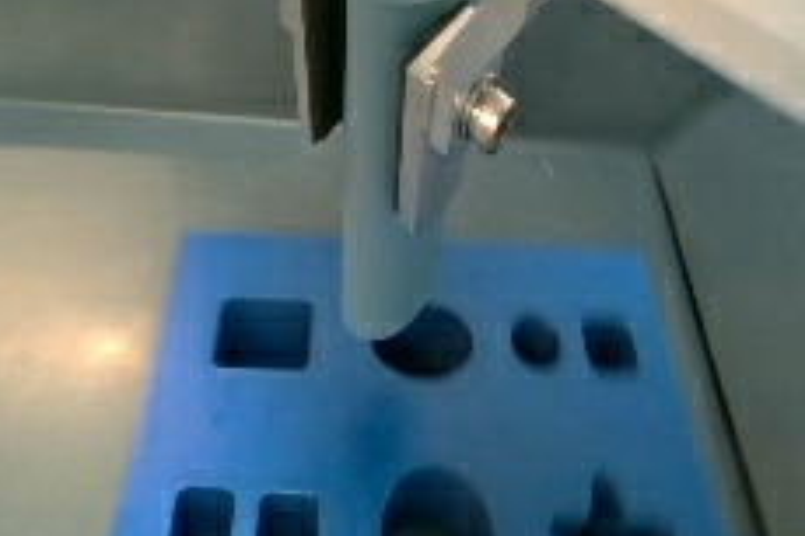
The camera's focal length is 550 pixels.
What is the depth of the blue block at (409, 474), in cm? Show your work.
Physical size ≈ 22.7 cm
Opposite edges: (127, 474), (701, 474)
Size in the image = 701 - 127 = 574 px
Distance = focal length · physical size / size in the image = 550 · 22.7 / 574 = 21.8 cm
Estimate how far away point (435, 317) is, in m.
0.258
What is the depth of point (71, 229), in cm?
34.1
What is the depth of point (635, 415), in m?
0.227
